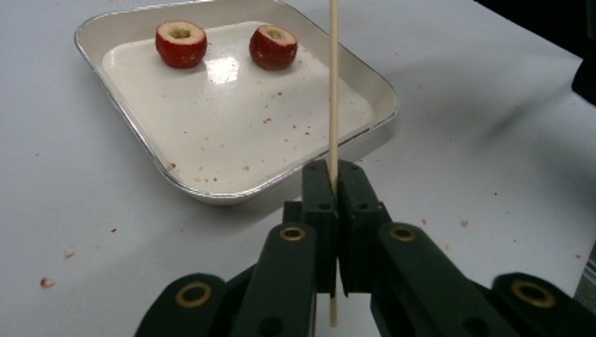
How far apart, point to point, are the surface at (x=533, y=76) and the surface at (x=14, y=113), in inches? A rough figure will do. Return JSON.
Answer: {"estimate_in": 16}
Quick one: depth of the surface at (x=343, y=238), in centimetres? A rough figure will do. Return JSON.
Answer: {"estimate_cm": 8}
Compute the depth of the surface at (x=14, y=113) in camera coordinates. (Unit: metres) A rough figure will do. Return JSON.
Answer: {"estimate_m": 0.15}
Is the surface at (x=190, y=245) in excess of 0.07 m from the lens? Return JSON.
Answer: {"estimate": true}
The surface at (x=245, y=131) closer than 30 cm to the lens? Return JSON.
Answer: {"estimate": true}
